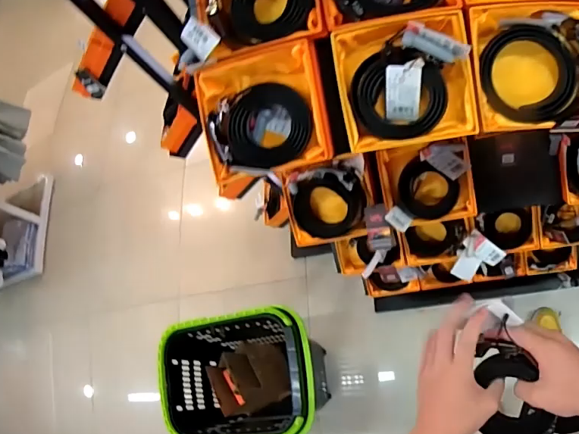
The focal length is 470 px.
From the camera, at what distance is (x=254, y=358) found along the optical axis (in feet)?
4.969

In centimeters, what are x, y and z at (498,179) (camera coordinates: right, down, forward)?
(35.6, -7.3, 75.4)

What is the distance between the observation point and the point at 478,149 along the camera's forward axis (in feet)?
2.330

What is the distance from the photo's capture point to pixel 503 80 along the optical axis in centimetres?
53.0

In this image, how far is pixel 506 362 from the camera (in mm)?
419

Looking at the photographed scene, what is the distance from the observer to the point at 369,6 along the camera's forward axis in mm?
518

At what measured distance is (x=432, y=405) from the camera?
42.0 centimetres

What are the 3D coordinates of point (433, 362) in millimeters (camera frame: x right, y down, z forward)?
(143, 147, 439)

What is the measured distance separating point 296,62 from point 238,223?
156.2cm

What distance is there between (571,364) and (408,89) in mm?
346

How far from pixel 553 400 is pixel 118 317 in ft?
6.850

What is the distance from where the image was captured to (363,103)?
524 mm

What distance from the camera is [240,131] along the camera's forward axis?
554mm

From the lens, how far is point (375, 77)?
51.3 cm

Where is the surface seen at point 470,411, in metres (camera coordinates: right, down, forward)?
(0.173, 0.192, 0.406)

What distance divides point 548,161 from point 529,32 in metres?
0.302
